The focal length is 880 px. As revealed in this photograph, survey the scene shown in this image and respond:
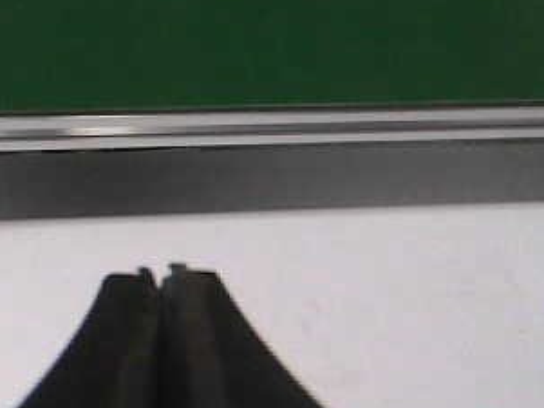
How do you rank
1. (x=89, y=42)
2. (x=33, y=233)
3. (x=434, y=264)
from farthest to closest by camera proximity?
(x=434, y=264) → (x=33, y=233) → (x=89, y=42)

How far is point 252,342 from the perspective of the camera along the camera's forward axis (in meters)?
0.099

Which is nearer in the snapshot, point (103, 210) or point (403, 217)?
point (103, 210)

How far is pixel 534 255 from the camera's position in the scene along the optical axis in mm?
411

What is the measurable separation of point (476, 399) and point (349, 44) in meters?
0.147

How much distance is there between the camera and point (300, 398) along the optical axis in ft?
0.285

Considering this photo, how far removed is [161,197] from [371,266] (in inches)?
3.70

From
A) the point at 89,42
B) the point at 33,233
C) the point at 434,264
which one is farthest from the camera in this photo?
the point at 434,264

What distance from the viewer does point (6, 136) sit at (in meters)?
0.312

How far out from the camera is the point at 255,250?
381 millimetres

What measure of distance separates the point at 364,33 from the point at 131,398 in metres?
0.297

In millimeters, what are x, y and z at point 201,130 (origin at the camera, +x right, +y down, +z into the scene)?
(-26, -27, 331)

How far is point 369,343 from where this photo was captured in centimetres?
36.8

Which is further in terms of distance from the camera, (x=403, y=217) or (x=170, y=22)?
(x=403, y=217)

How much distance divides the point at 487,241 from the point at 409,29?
10.3 cm

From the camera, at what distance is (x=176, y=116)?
1.062 feet

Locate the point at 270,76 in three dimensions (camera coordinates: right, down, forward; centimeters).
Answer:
(0.0, -4.9, 34.1)

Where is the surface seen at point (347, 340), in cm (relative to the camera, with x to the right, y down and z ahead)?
(2.9, 5.4, 36.7)

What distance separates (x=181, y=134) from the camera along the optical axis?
331 millimetres

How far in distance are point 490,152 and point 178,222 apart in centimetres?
15.9

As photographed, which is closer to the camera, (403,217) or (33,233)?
(33,233)

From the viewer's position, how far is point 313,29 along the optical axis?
360mm

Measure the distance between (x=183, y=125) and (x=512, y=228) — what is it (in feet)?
0.558
